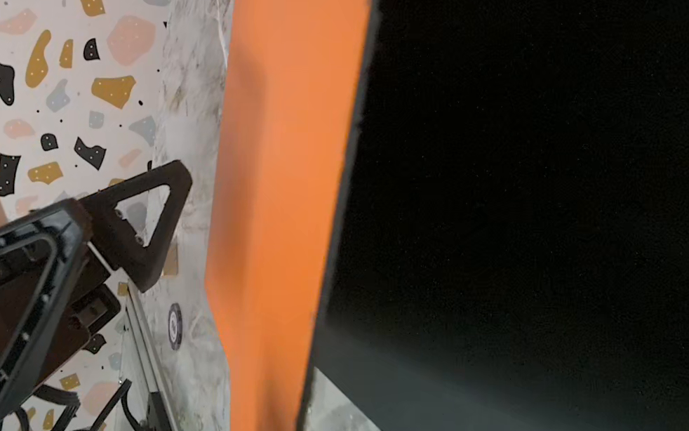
The spot at pixel column 130, row 153 sits 581 millimetres from the camera.
From the lens, the spot at pixel column 169, row 338 is about 442 millimetres away.
The depth of the spot at pixel column 619, row 358 is 126 millimetres.
The distance from the camera to the spot at pixel column 548, row 223 comes out to 139 millimetres.
The camera sees the spot at pixel column 645, row 388 at a depth of 122 millimetres.
In camera coordinates, the spot at pixel column 632, row 354 has a depth of 124 millimetres.
